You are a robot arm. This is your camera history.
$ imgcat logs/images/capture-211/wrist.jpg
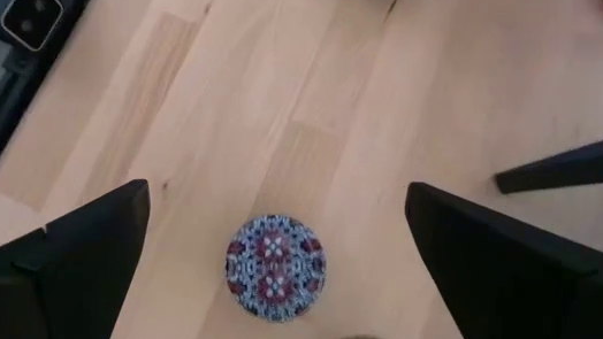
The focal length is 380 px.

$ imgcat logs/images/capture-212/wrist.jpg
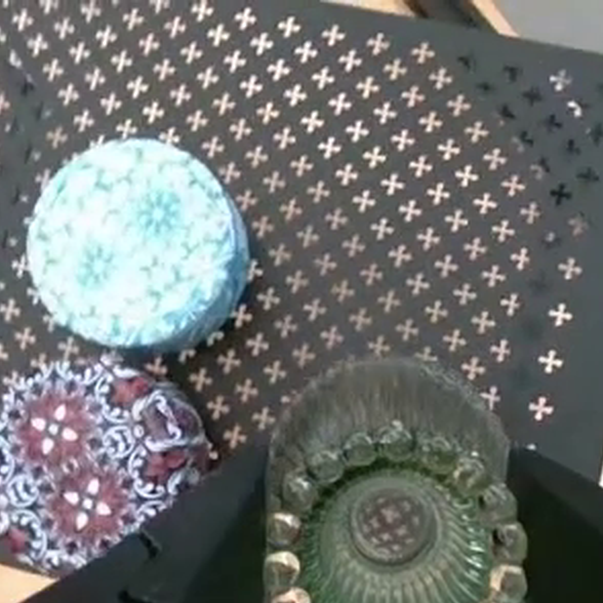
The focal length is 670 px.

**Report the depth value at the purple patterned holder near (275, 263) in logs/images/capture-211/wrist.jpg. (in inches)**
About 8.9 in.

